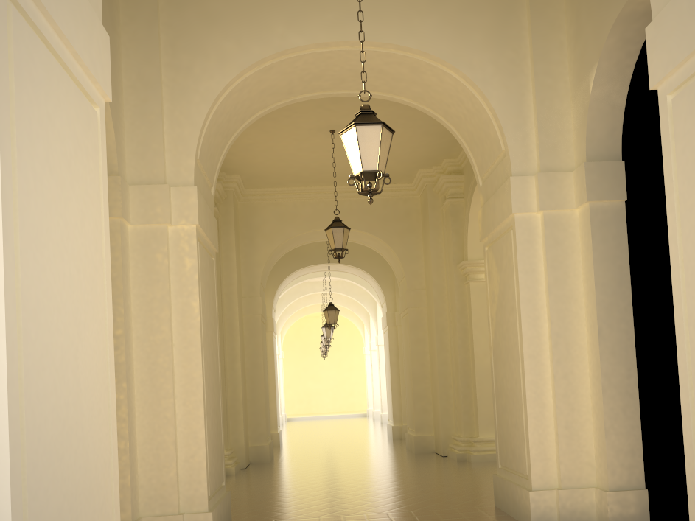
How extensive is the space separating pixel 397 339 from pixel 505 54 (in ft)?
43.3

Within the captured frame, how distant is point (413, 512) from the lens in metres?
8.08

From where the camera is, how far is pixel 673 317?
6.18 meters

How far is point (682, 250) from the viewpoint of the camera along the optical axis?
4.13 m

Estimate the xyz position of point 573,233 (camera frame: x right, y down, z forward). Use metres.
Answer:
(2.57, -0.29, 7.41)

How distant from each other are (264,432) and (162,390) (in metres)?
8.67

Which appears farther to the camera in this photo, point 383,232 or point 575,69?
point 383,232

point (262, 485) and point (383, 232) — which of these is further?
point (383, 232)

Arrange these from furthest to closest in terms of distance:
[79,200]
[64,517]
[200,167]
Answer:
[200,167] > [79,200] > [64,517]

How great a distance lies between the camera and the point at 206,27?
7770mm

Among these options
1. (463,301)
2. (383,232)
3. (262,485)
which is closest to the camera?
(262,485)

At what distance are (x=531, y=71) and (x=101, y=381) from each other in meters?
6.18

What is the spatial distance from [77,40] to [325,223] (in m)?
12.4

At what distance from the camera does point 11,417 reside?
256cm

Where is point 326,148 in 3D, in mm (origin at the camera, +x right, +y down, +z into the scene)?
(-418, -2250, 13716)

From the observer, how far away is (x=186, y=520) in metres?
6.63

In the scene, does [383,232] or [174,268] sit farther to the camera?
[383,232]

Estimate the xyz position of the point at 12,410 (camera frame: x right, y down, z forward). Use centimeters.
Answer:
(-136, 60, 258)

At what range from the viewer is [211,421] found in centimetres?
738

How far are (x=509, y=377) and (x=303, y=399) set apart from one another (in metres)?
34.7

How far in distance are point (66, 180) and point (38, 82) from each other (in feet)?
1.58

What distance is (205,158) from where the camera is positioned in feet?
26.3

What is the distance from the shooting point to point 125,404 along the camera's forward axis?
6.51 metres
